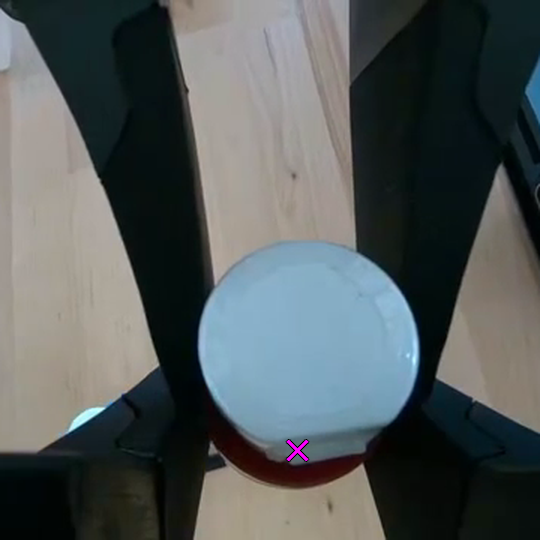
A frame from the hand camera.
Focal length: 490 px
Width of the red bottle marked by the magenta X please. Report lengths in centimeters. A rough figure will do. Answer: around 3 centimetres
